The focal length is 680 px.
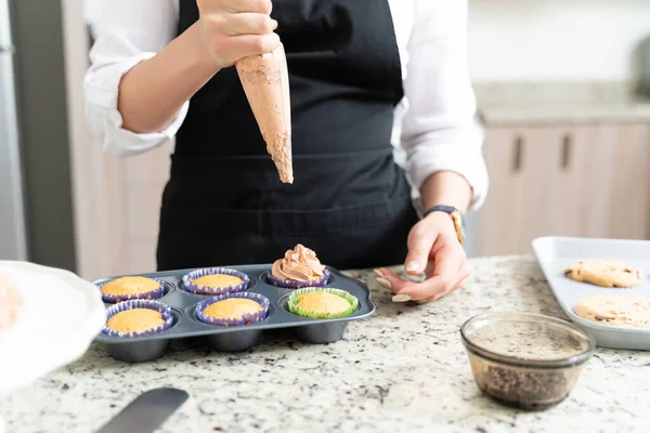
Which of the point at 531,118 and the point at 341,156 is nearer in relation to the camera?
the point at 341,156

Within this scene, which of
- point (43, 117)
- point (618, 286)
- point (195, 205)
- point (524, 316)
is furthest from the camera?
point (43, 117)

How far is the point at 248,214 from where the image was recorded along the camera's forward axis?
45.1 inches

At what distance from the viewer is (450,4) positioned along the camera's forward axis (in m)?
1.24

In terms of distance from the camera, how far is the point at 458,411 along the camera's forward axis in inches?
25.9

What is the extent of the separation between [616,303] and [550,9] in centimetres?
253

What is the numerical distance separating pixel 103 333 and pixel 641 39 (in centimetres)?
314

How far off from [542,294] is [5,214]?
2.01 metres

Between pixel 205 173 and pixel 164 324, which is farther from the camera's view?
pixel 205 173

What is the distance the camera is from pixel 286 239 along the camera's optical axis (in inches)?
45.2

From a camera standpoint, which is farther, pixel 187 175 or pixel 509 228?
pixel 509 228

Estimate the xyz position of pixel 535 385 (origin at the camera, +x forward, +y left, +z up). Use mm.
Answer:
(644, -200, -161)

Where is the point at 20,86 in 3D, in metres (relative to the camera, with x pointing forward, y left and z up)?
(2.50, 1.13, 0.48)

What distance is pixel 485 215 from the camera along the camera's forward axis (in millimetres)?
2736

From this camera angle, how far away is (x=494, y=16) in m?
3.06

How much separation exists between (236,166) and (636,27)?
2693 mm

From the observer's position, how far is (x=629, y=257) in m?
1.15

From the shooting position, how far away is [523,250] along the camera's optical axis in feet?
9.11

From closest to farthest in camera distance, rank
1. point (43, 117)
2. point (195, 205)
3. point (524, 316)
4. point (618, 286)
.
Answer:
1. point (524, 316)
2. point (618, 286)
3. point (195, 205)
4. point (43, 117)

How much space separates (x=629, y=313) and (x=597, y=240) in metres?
0.35

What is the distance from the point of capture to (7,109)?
2.32 meters

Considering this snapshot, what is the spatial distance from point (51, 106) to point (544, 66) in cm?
215

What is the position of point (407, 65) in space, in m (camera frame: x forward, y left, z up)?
(1.28, -0.16, 0.29)
